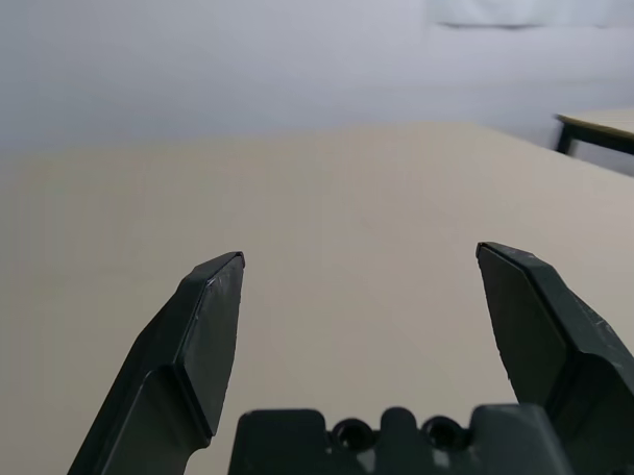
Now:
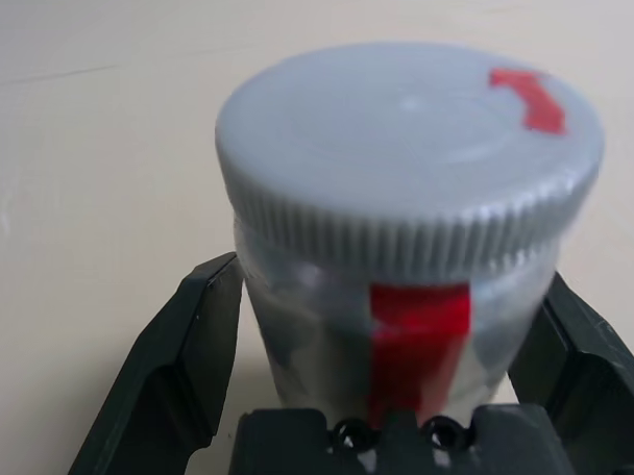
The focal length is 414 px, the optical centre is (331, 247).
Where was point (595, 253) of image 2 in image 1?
hidden
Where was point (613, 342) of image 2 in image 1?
on the gripper
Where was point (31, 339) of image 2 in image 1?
out of view
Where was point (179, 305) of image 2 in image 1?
on the gripper
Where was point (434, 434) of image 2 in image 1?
on the gripper
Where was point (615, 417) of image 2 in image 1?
on the gripper
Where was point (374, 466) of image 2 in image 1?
on the gripper
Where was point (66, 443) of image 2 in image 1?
out of view
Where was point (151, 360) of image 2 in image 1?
on the gripper
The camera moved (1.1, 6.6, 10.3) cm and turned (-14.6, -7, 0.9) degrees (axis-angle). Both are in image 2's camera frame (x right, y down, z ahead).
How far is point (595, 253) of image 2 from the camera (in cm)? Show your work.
In image 1: hidden, so can't triangulate
Estimated depth ≈ 19.1 cm
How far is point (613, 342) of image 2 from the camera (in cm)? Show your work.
In image 1: it moves with the camera, so can't triangulate
Estimated depth ≈ 7.5 cm
